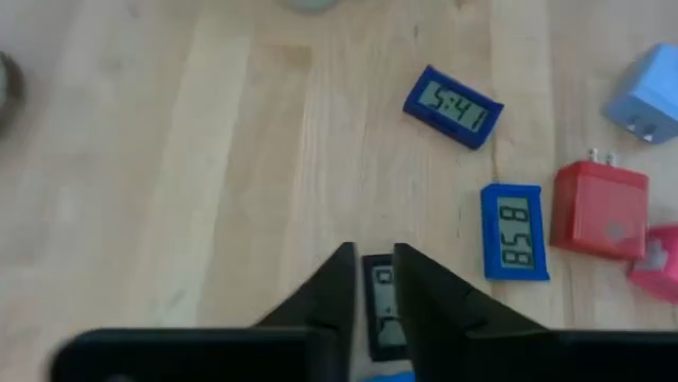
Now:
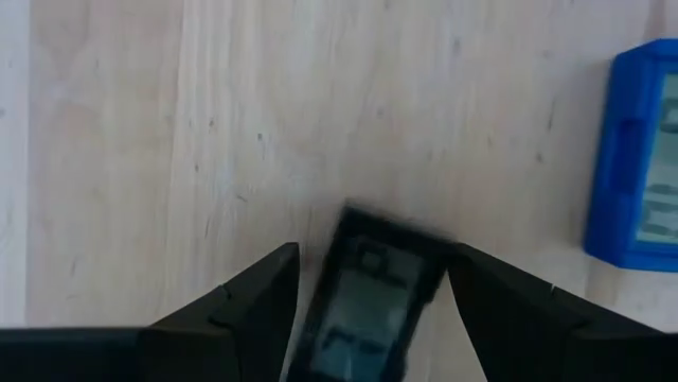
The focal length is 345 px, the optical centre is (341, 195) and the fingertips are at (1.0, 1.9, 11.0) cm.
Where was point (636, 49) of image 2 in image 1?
[486, 187]
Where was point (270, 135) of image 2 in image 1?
[331, 225]
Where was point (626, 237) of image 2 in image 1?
[497, 265]
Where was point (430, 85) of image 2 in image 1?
[404, 203]
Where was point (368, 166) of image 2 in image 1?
[377, 238]
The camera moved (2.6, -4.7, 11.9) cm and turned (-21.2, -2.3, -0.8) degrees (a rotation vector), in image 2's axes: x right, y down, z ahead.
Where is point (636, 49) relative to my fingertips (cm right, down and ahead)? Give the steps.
In image 1: (486, 187)
Lens distortion: small
Without the rotation = (486, 187) rotated by (21.2, 2.3, 0.8) degrees = (517, 53)
Disparity in x = 517 - 636 = -119 px
Pixels from centre = 517 - 341 = 176 px
Depth = (focal length * move right - pixels from centre * move ahead) / disparity = (345 * 2.6 - 176 * 11.9) / (-119) = (897 - 2094.4) / (-119) = -1197.4 / (-119) = 10.1 cm
Right of the camera ~ 8.8 cm
Down from the camera ~ -4.3 cm
From the fingertips = (right, down, depth) - fingertips = (8.8, -4.3, 10.1) - (1.0, 1.9, 11.0) = (7.8, -6.2, -0.9) cm
Between the fingers? no
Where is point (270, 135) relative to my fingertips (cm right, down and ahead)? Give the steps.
In image 1: (331, 225)
Lens distortion: small
Without the rotation = (331, 225) rotated by (21.2, 2.3, 0.8) degrees = (345, 95)
Disparity in x = 345 - 270 = 75 px
Pixels from centre = 345 - 341 = 4 px
Depth = (focal length * move right - pixels from centre * move ahead) / disparity = (345 * 2.6 - 4 * 11.9) / 75 = (897 - 47.6) / 75 = 849.4 / 75 = 11.3 cm
Right of the camera = (x - centre x) * depth / focal length = (270 - 341) * 11.3 / 345 = -2.3 cm
Down from the camera = (y - centre y) * depth / focal length = (135 - 195) * 11.3 / 345 = -2.0 cm
From the fingertips = (right, down, depth) - fingertips = (-2.3, -2.0, 11.3) - (1.0, 1.9, 11.0) = (-3.3, -3.9, 0.3) cm
Between the fingers? no
